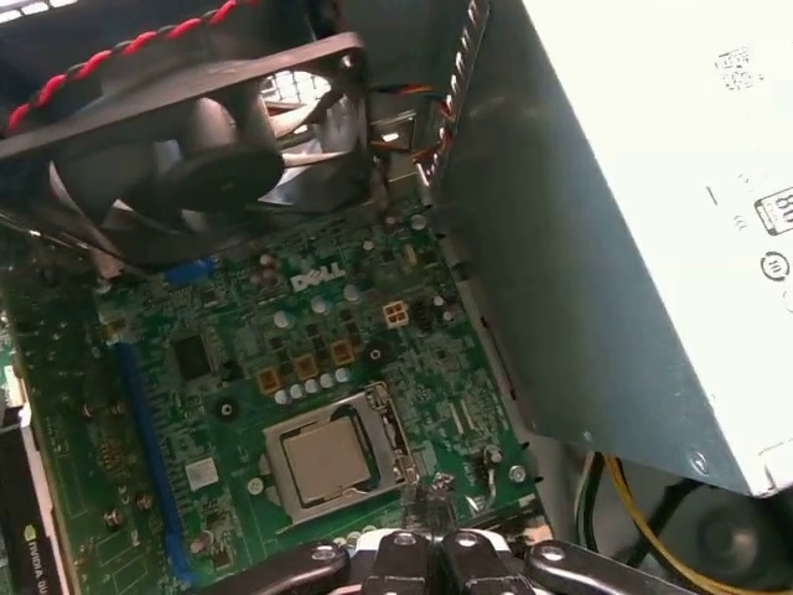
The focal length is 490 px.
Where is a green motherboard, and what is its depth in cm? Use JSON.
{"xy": [301, 353], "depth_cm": 23.9}
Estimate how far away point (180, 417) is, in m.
0.232
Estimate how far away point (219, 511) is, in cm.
22.5
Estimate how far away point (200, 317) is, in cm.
24.1
